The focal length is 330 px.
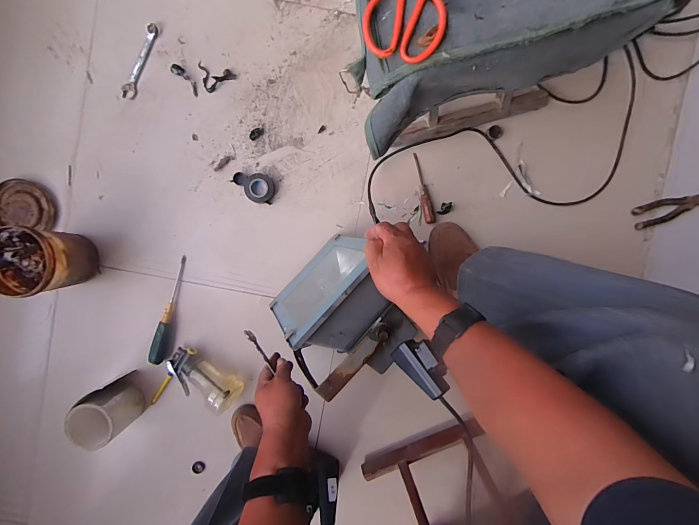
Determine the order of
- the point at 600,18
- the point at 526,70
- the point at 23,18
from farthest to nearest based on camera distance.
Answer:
the point at 23,18, the point at 526,70, the point at 600,18

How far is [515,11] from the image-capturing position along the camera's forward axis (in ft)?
1.259

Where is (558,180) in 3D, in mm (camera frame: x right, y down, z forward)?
(430, -168, 693)

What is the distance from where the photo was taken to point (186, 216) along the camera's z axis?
2.226 feet

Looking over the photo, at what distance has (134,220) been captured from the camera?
69.8 cm

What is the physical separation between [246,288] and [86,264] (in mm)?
306

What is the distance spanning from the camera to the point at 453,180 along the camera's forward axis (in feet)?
2.279

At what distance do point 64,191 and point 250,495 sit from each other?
2.206 ft

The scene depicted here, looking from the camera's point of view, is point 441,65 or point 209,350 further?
point 209,350

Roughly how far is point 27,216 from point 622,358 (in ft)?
3.157

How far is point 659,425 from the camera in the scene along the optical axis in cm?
24.6

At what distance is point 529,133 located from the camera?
27.26 inches

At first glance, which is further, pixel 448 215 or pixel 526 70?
pixel 448 215

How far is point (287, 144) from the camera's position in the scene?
26.75 inches

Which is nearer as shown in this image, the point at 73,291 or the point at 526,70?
the point at 526,70

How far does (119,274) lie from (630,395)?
3.015 ft

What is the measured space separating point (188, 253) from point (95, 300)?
275 mm

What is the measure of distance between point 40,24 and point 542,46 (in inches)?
33.56

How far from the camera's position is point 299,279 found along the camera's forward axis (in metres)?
0.659

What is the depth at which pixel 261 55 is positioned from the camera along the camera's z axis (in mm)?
660

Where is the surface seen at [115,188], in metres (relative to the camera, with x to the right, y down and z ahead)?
(-0.484, -0.153, 0.669)

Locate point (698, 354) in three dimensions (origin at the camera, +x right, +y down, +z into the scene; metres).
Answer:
(0.250, 0.066, 0.240)

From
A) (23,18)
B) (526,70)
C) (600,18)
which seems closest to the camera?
(600,18)
